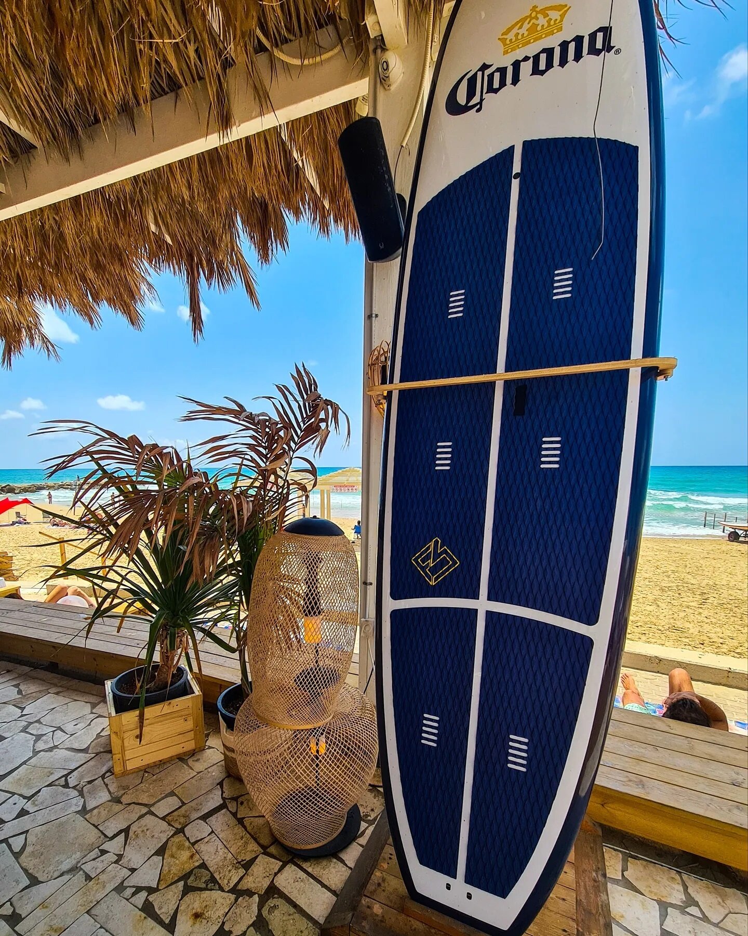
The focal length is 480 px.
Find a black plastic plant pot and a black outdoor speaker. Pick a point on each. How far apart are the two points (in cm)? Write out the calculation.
Black plastic plant pot: at (151, 698), depth ~ 184.2 cm
Black outdoor speaker: at (371, 188), depth ~ 145.4 cm
Gap in the image plane ~ 194.2 cm
Depth gap = 184.2 - 145.4 = 38.8 cm
Total distance = sqrt(gap in the image plane**2 + depth gap**2) = sqrt(194.2**2 + 38.8**2) = 198.0 cm
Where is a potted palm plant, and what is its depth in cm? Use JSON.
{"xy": [266, 490], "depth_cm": 167.7}
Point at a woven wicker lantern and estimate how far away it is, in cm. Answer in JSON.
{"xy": [305, 691], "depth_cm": 135.8}
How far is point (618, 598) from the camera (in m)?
1.190
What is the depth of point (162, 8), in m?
1.694
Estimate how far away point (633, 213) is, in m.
1.249
